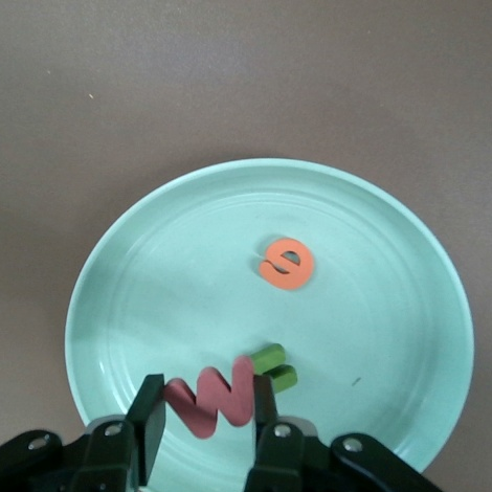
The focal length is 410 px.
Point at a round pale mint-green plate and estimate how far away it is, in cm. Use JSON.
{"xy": [173, 300], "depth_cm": 21.5}
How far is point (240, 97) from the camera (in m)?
0.20
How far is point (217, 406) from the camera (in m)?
0.15
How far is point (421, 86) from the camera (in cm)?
19.2
